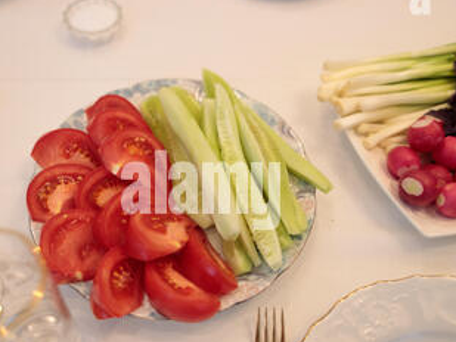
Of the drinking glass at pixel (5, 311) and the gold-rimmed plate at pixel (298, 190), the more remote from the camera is the gold-rimmed plate.
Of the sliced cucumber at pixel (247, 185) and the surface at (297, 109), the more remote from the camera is the surface at (297, 109).
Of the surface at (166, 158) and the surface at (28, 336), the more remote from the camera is the surface at (166, 158).
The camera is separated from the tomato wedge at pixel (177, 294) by 48.6 centimetres.
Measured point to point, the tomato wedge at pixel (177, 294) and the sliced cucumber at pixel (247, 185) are 11.3 centimetres apart.
